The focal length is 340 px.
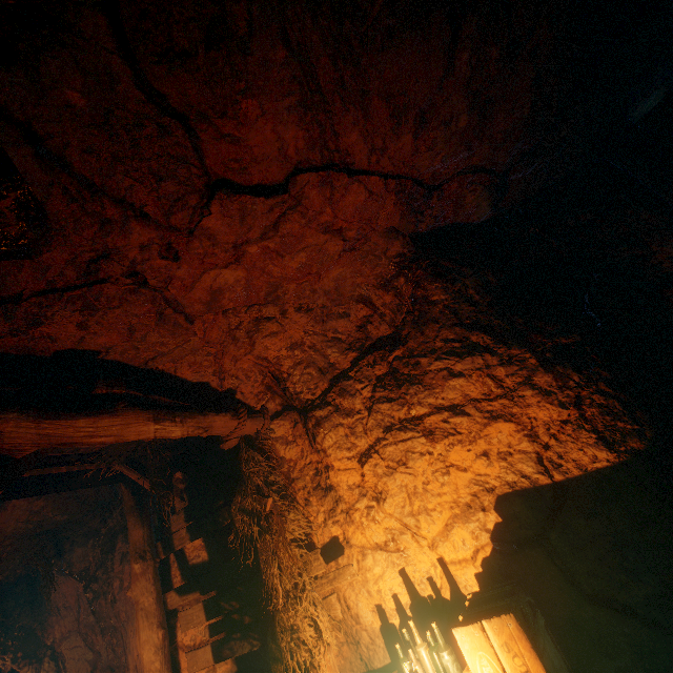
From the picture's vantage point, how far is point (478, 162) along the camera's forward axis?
10.5 feet

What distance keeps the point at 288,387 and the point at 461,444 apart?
2.18 meters

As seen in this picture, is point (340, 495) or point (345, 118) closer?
point (345, 118)

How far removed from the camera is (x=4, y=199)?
182 centimetres

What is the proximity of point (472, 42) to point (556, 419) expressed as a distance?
3.31m

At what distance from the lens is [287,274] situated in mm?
3451

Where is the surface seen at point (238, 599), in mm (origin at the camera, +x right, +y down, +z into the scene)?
(-1321, 3538, 4520)

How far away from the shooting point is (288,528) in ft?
13.6

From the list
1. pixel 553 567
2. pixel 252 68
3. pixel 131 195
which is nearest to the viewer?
pixel 252 68

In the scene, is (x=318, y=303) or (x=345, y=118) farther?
(x=318, y=303)

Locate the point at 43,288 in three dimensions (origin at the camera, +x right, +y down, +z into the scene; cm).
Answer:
(-212, -35, 243)

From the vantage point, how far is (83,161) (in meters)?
1.90

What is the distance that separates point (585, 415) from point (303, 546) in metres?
3.43

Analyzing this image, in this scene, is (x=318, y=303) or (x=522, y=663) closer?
(x=522, y=663)

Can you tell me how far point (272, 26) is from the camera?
1.68 meters

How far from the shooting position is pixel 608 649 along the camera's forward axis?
296cm

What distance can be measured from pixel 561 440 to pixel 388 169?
3092 millimetres

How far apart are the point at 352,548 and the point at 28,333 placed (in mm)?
4062

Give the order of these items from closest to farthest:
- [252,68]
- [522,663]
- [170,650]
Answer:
1. [252,68]
2. [522,663]
3. [170,650]

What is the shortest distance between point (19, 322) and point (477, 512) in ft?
15.3

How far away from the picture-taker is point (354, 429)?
173 inches

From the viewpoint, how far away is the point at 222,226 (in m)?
2.58

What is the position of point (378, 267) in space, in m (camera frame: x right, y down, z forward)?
(0.50, -0.82, 4.03)
